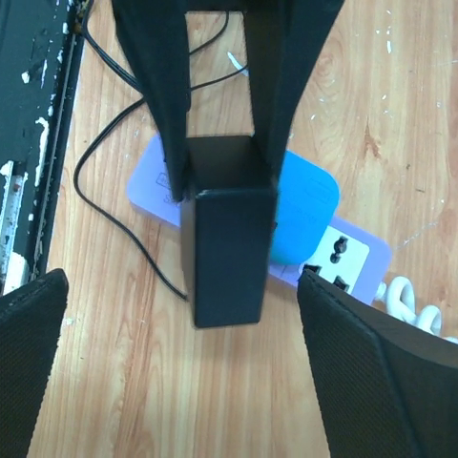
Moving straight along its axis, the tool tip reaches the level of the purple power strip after 3 inches.
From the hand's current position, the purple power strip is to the left.
